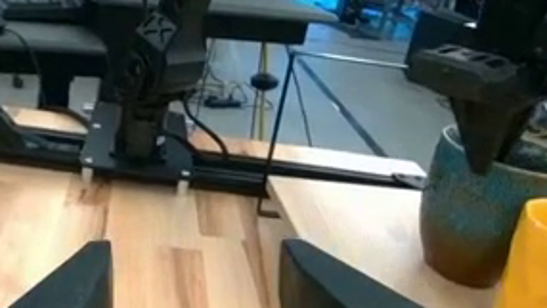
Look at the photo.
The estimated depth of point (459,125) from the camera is 480 mm.
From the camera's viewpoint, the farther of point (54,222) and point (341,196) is point (341,196).
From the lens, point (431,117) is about 4107 mm away.
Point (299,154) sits 822 mm from the camera.
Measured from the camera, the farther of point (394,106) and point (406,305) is point (394,106).
